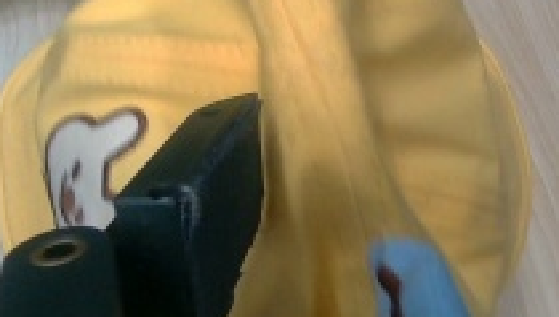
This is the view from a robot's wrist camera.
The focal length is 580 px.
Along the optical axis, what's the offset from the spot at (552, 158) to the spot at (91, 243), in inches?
-14.6 in

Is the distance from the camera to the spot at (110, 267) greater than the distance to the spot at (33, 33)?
no

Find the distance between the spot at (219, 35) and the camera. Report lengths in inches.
5.1 in

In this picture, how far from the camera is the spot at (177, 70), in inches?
5.3 in

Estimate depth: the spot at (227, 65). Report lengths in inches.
5.1 in

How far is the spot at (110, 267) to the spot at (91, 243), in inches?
0.2 in

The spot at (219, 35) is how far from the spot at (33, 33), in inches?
13.0 in

